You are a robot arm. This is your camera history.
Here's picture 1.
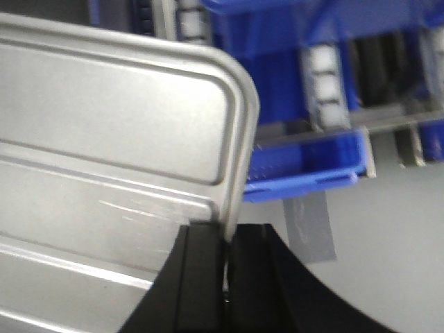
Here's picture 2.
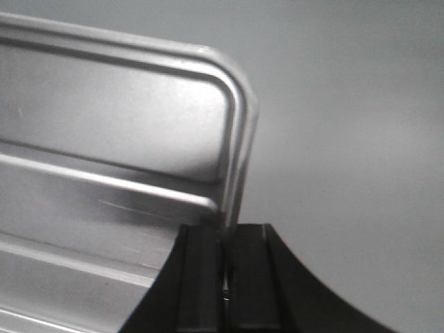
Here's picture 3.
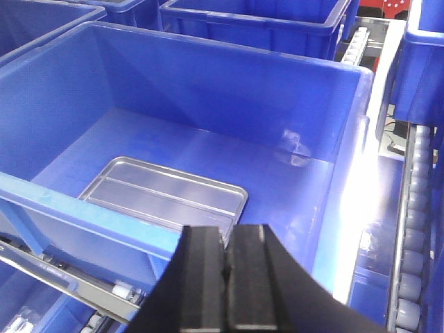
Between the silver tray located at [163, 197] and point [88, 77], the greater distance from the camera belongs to point [88, 77].
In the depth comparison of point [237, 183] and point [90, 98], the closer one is point [237, 183].
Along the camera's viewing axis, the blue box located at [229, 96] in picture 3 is five hundred fifty-five millimetres out.
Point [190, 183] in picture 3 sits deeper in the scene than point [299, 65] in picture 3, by seventy-one millimetres.
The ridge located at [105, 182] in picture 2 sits one hundred twenty-eight millimetres from the camera.
